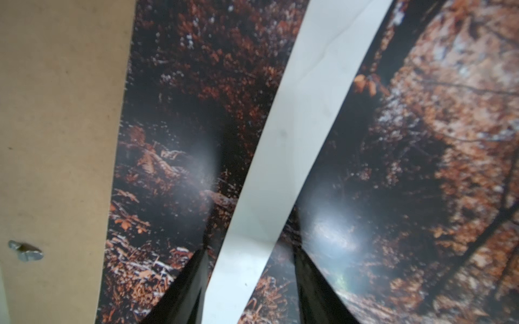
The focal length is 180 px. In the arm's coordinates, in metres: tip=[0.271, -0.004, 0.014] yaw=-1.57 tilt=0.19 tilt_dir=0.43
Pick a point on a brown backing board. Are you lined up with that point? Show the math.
Brown backing board: pixel (56, 140)
Going straight down, the gripper lands at: (250, 258)
Error right in the picture ≈ -0.090 m
Error up in the picture ≈ 0.058 m
Picture right, in the arm's axes = (cos(yaw), sin(yaw)) = (cos(-1.57), sin(-1.57)) = (0.001, -1.000)
Picture up, in the arm's axes = (-sin(yaw), cos(yaw)) = (1.000, 0.001)
Move = error right × picture right + error up × picture up = -0.090 × (0.001, -1.000) + 0.058 × (1.000, 0.001) = (0.058, 0.090) m
Target = tip + move = (0.271, -0.004) + (0.058, 0.090) = (0.329, 0.086) m
Length of the move = √(0.058² + 0.090²) = 0.107 m
Lined up (within 0.02 m)? 0.107 ≥ 0.02, so no
